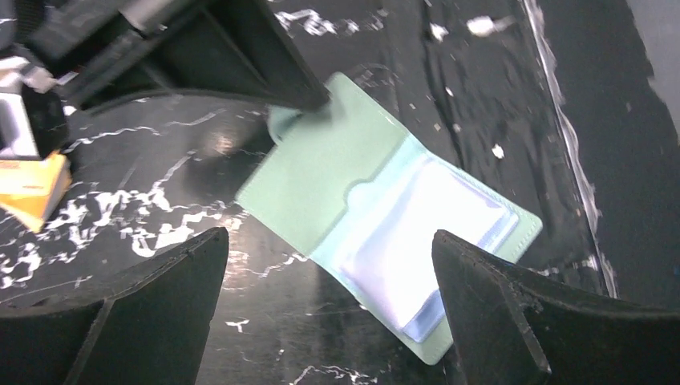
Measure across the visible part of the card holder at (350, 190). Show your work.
Physical size ≈ 10.0 cm
Edge pixels: (328, 270), (424, 147)
Size in the image = √((424 − 328)² + (270 − 147)²) = 156 px
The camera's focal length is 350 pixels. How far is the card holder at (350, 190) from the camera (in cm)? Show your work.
Depth = focal length × physical size ÷ size in the image = 350 × 10.0 ÷ 156 = 22.4 cm
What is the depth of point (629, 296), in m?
0.190
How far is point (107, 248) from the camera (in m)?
0.273
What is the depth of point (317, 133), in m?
0.220
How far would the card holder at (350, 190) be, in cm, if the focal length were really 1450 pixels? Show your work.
Depth = focal length × physical size ÷ size in the image = 1450 × 10.0 ÷ 156 = 92.9 cm
